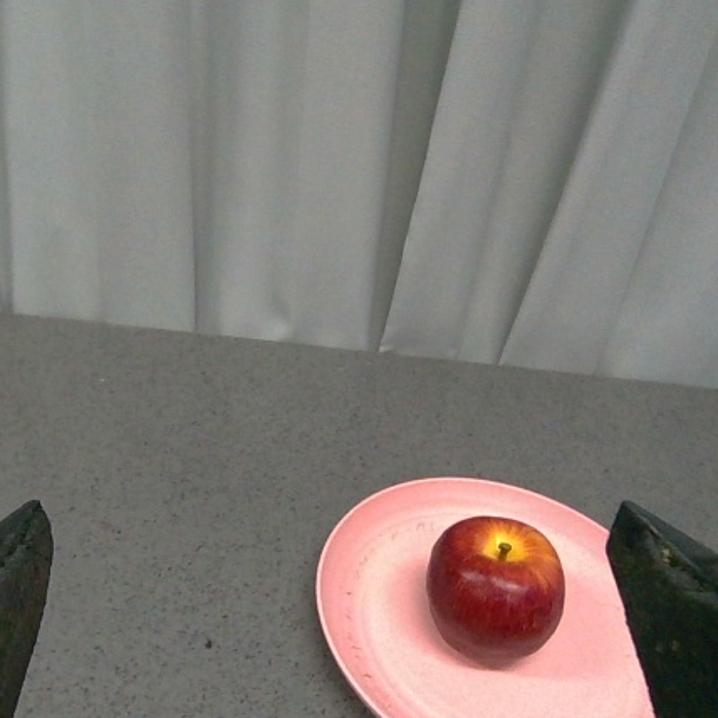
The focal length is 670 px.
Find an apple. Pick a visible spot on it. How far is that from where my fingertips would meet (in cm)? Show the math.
Where the fingertips would meet: pixel (328, 524), depth ≈ 10.2 cm
Apple: pixel (494, 576), depth ≈ 36.7 cm
Forward = object depth − fingertip depth = 36.7 − 10.2 = 26.5 cm
Right of the fingertips ≈ 11.8 cm
Down from the fingertips ≈ 7.7 cm
Distance = √(forward² + right² + down²) = √(26.5² + 11.8² + 7.7²) = 30.0 cm
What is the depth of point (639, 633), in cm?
9.1
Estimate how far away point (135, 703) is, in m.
0.37
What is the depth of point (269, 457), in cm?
56.4
